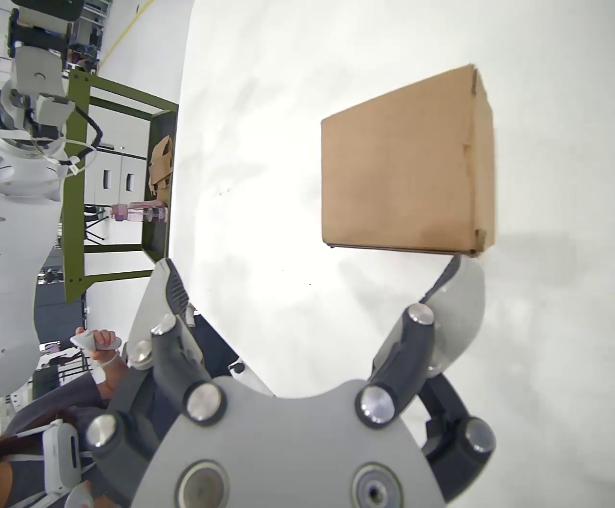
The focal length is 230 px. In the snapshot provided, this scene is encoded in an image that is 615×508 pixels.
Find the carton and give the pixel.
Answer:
(403,178)

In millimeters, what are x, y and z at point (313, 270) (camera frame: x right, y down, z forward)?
(15, 30, 260)

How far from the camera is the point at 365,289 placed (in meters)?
0.219

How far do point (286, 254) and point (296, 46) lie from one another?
0.240m

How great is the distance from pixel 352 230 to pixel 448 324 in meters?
0.072

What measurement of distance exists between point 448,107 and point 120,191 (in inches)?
66.55

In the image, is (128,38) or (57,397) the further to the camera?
(128,38)

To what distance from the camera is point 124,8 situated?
273.0 centimetres

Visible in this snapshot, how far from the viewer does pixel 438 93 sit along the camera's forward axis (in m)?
0.102

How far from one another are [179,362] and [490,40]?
0.251 meters

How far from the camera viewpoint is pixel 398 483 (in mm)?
45

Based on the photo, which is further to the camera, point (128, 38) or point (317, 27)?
point (128, 38)

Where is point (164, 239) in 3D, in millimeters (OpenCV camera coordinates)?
(-548, -14, 922)

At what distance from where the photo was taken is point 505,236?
145mm

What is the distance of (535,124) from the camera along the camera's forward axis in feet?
0.424

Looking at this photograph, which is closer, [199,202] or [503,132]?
[503,132]

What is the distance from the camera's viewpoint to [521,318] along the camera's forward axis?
5.56 inches

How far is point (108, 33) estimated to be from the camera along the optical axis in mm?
3166
